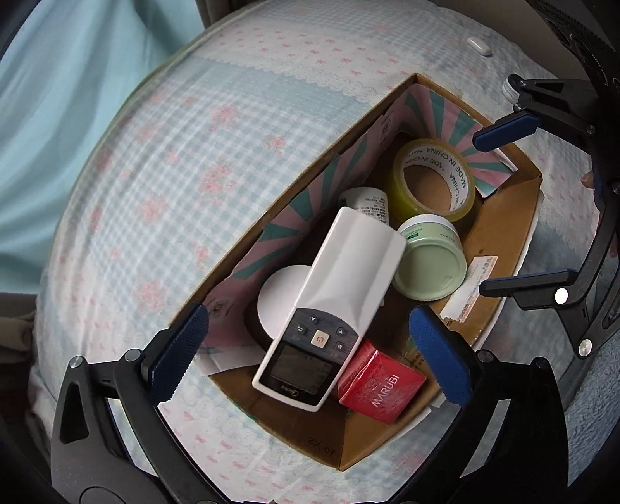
> How much more remote from the camera is the spot at pixel [338, 361] than the spot at pixel [422, 312]?
5.5 centimeters
> Which lies at the greater depth: the spot at pixel [188, 171] or the spot at pixel [231, 305]?
the spot at pixel [188, 171]
> Looking at this photo, what's the depth of the spot at pixel [204, 320]?
10.4 centimeters
> What depth does the camera see the spot at pixel [293, 134] at?
28.2 centimeters
> Range to the spot at pixel [312, 125]?
28.2 centimeters
> What is the direct line distance between the spot at pixel [293, 134] and the spot at pixel [188, 171]?
15.1 centimeters
